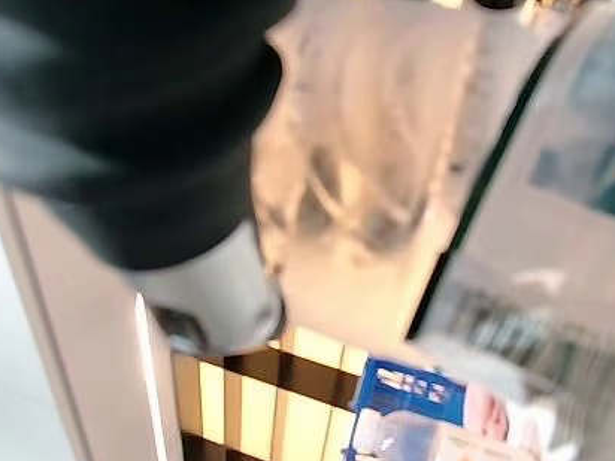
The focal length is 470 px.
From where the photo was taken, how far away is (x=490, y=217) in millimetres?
68

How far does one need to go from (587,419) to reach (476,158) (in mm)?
46

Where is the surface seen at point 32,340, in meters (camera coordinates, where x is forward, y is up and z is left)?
(0.852, -0.193, 0.481)

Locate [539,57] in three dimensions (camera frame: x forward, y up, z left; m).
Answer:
(0.070, 0.026, -0.035)

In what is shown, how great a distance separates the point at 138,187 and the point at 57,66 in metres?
0.016

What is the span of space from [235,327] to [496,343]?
0.149 ft

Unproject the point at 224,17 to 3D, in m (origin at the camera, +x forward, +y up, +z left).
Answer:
(0.051, 0.023, 0.009)

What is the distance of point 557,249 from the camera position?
0.218ft

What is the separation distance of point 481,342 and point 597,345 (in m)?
0.016

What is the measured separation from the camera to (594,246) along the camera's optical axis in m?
0.065

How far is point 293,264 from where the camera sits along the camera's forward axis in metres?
0.102

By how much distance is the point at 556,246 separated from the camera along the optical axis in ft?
0.218

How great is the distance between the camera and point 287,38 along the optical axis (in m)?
0.095

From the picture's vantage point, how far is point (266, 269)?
9.4 centimetres

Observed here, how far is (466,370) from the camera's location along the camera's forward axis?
0.248ft

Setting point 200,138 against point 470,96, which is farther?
point 470,96

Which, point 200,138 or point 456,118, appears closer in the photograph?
point 200,138

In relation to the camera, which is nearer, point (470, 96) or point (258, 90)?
point (258, 90)

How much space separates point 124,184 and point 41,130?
0.41 inches

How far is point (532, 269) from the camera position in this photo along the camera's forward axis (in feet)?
0.222
